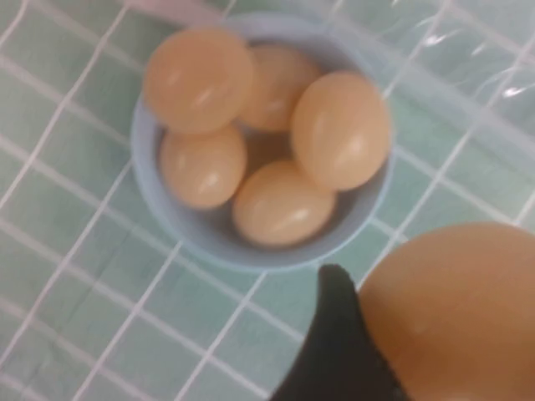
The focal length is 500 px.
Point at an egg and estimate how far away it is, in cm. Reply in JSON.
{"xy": [340, 123], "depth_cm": 21.2}
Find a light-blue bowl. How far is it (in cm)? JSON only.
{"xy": [206, 233], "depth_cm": 25.5}
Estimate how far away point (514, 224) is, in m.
0.273
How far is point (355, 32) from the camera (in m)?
0.271
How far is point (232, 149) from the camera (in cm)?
24.3
